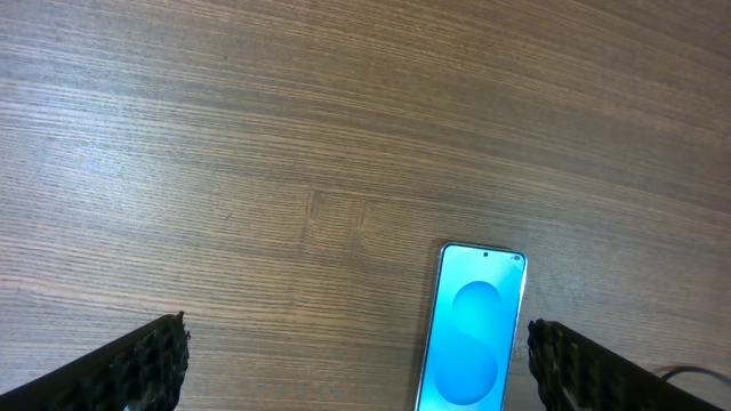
### Determine whether the phone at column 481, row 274 is within 40 centimetres of the end-effector fingertips.
yes

